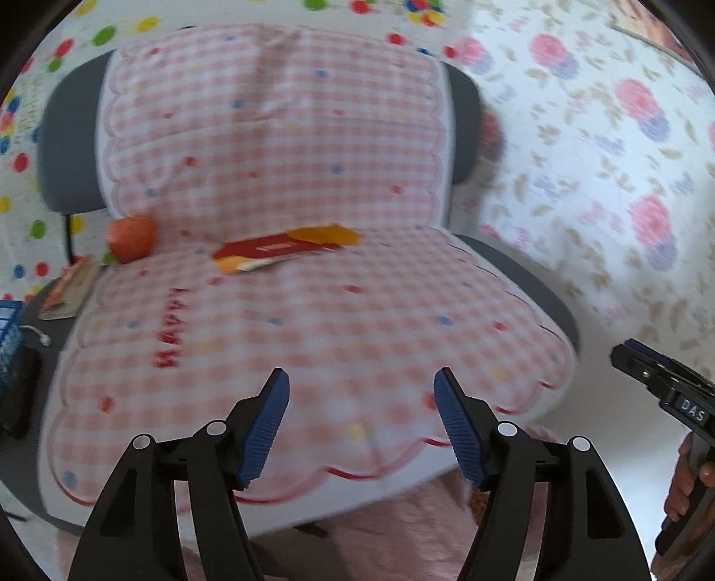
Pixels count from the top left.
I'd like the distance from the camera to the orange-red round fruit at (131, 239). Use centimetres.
27.4 centimetres.
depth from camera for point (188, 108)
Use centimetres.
24.0 centimetres.
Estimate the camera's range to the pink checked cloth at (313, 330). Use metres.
0.229 metres.
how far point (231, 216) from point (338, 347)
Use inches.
10.9 inches.
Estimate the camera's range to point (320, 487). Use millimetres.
149 millimetres.
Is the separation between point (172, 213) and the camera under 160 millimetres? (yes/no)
No.
